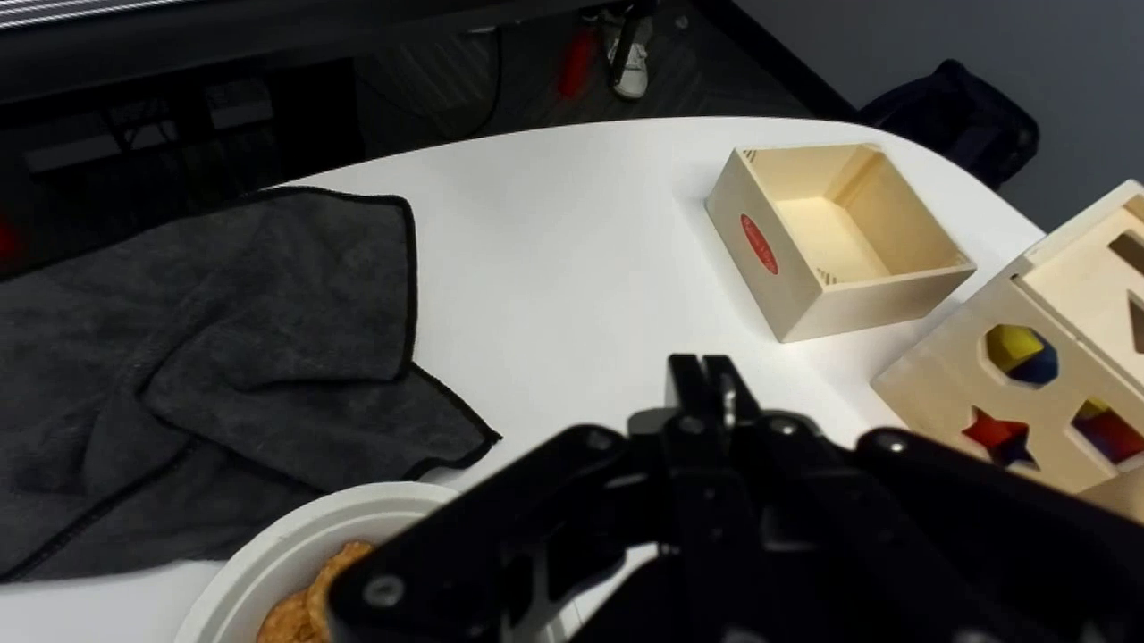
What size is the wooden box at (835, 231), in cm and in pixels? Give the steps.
Real size: about 14.5 cm
Edge pixels: (789, 148), (887, 323)
Size in pixels = sqrt((887 - 789)^2 + (323 - 148)^2) = 201 px
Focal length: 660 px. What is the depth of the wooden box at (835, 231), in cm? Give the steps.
Depth = focal length * real size / size in pixels = 660 * 14.5 / 201 = 47.6 cm
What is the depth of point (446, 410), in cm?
36.8
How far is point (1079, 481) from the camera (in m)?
0.357
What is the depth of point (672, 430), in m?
0.126
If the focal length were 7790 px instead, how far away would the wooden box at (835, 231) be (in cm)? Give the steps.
Depth = focal length * real size / size in pixels = 7790 * 14.5 / 201 = 562.0 cm
